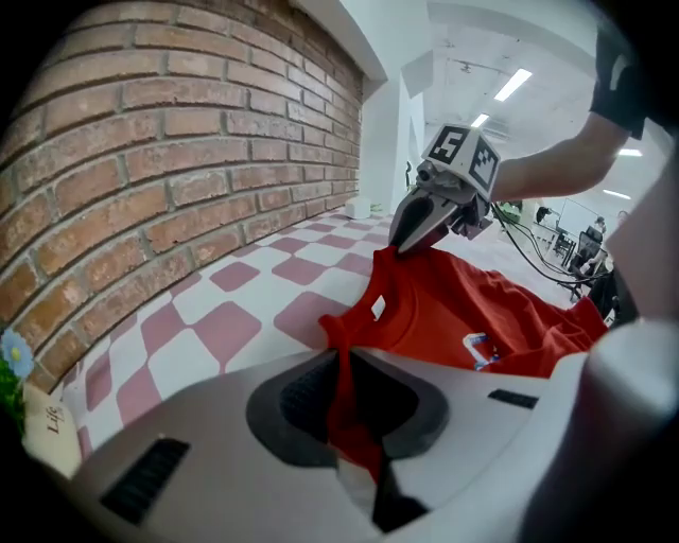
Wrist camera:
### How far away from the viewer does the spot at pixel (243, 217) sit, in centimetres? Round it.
32cm

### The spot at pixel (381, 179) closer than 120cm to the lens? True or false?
true

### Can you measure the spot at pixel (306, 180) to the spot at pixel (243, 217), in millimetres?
248mm

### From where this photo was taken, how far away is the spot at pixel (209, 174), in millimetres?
217mm

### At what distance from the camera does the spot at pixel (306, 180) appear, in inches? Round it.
18in

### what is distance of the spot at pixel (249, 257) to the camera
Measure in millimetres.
299mm

